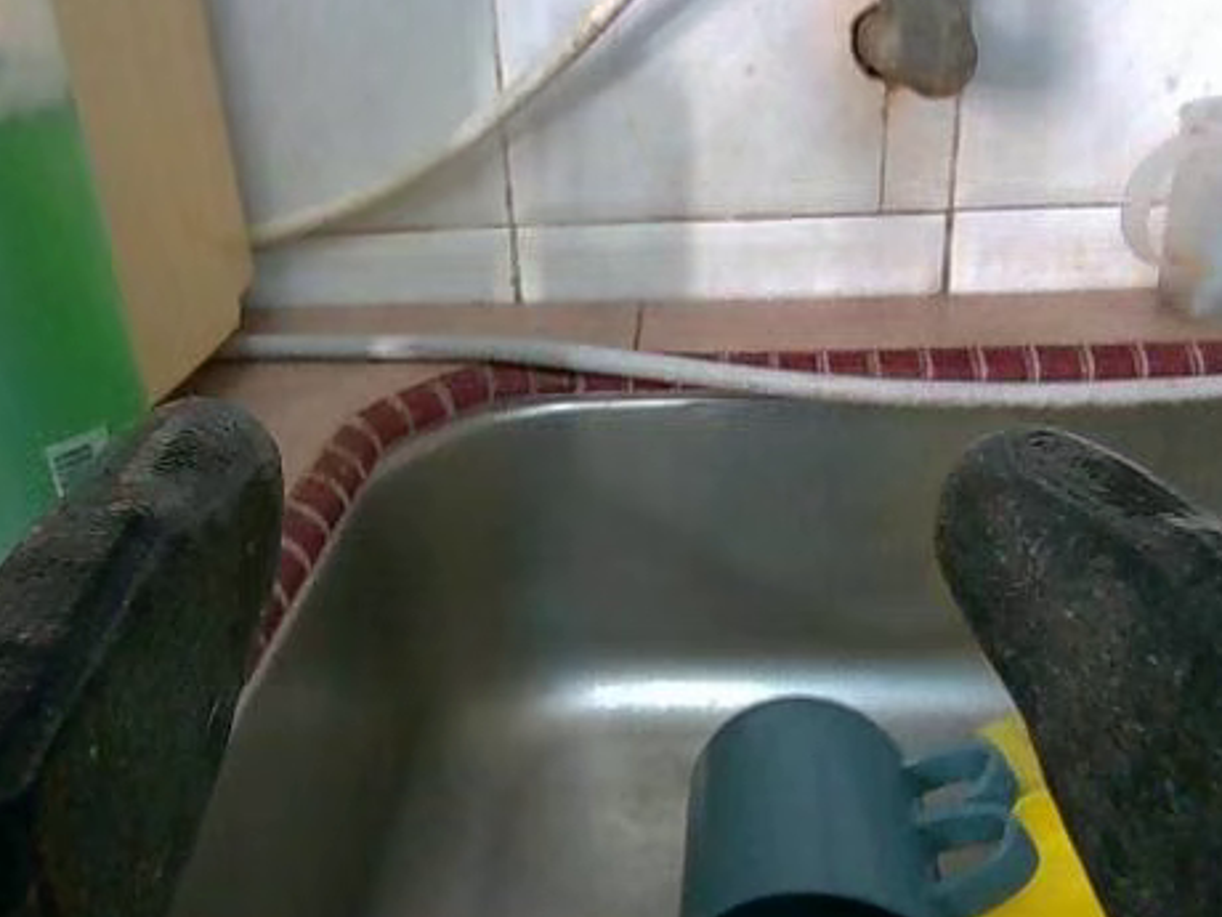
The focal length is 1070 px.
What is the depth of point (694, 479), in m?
0.42
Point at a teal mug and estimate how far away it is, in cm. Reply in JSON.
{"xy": [830, 875], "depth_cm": 29.9}
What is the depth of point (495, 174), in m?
0.48
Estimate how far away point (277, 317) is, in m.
0.50
